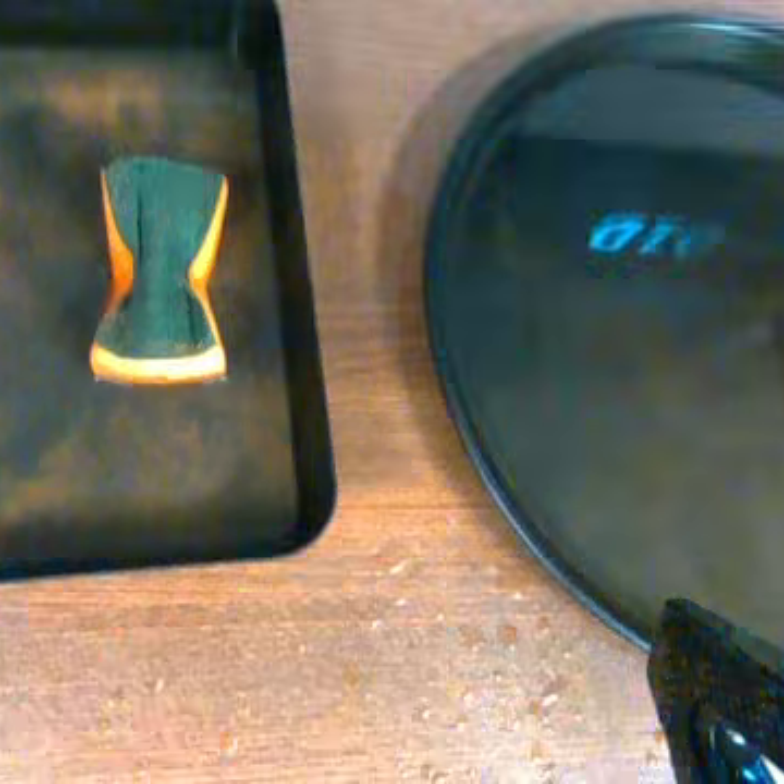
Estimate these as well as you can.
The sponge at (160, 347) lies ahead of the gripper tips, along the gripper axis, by 192 mm.
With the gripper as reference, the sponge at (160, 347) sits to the left.
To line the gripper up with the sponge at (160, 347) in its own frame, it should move 59 mm to the left and 36 mm down.
